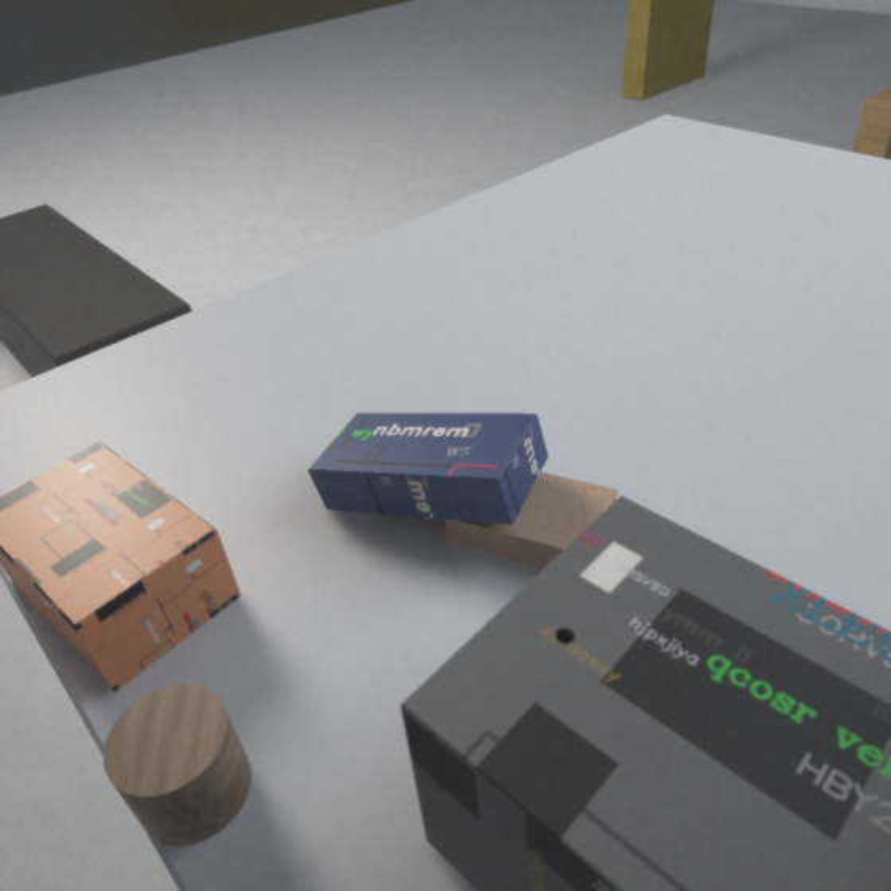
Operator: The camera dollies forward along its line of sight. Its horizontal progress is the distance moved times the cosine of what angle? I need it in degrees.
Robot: 39°
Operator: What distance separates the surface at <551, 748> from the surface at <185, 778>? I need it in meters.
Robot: 0.110 m
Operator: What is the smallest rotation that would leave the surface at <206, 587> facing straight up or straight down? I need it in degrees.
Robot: 90°
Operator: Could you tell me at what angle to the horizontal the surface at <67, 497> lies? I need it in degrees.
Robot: 0°
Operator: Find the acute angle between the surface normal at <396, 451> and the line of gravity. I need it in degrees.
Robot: 14°
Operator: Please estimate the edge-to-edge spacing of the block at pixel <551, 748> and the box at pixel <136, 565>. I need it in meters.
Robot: 0.122 m
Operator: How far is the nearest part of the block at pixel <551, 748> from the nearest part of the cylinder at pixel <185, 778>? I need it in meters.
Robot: 0.059 m
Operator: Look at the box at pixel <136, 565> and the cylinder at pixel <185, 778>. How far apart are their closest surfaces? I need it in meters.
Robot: 0.035 m
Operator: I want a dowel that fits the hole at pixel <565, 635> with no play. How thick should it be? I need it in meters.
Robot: 0.005 m
